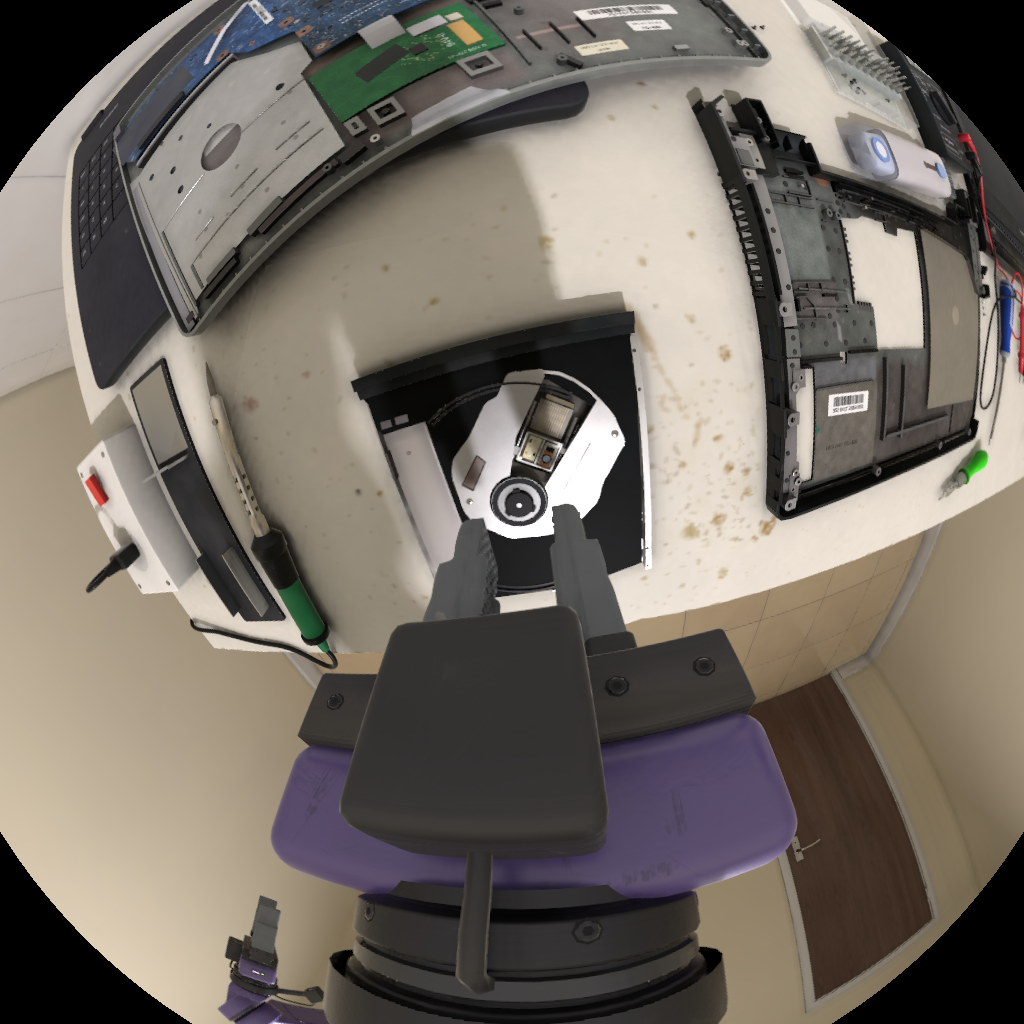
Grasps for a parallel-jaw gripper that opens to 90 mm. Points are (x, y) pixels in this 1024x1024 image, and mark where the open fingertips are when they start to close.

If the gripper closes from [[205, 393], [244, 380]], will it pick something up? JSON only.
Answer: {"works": false, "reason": "off_balance"}

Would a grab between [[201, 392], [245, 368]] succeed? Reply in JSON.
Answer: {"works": false, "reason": "off_balance"}

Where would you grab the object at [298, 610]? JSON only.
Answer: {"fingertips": [[246, 518], [285, 514]]}

